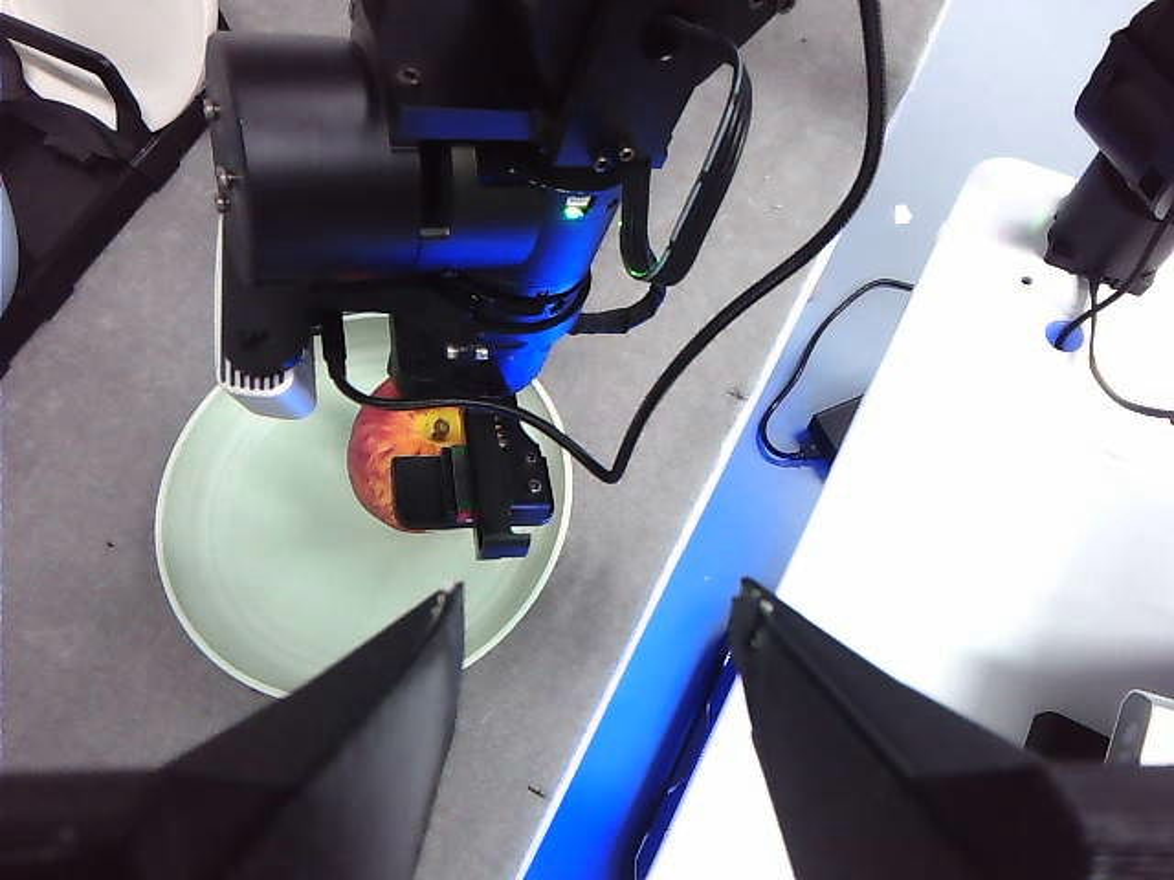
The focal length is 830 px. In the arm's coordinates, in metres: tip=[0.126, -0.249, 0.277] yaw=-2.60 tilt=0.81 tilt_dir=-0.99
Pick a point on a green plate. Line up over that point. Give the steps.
Green plate: at (283, 576)
Going straight down, the gripper lands at: (631, 759)
Offset right in the picture ≈ -0.168 m
Offset up in the picture ≈ 0.085 m
Picture right, in the arm's axes = (cos(yaw), sin(yaw)) = (cos(-2.60), sin(-2.60)) = (-0.857, -0.516)
Picture up, in the arm's axes = (-sin(yaw), cos(yaw)) = (0.516, -0.857)
Move = offset right * picture right + offset up * picture up = -0.168 * (-0.857, -0.516) + 0.085 * (0.516, -0.857) = (0.188, 0.014) m
New position = tip + move = (0.126, -0.249) + (0.188, 0.014) = (0.314, -0.235) m
Length of the move = sqrt(0.188^2 + 0.014^2) = 0.189 m
Lined up to begin with (within 0.02 m)? 0.189 >= 0.02, so no
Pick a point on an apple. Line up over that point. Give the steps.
Apple: at (386, 435)
Going straight down, the gripper lands at: (631, 759)
Offset right in the picture ≈ -0.101 m
Offset up in the picture ≈ 0.124 m
Picture right, in the arm's axes = (cos(yaw), sin(yaw)) = (cos(-2.60), sin(-2.60)) = (-0.857, -0.516)
Picture up, in the arm's axes = (-sin(yaw), cos(yaw)) = (0.516, -0.857)
Move = offset right * picture right + offset up * picture up = -0.101 * (-0.857, -0.516) + 0.124 * (0.516, -0.857) = (0.151, -0.054) m
New position = tip + move = (0.126, -0.249) + (0.151, -0.054) = (0.277, -0.303) m
Length of the move = sqrt(0.151^2 + (-0.054)^2) = 0.160 m
Lined up to begin with (within 0.02 m)? 0.160 >= 0.02, so no
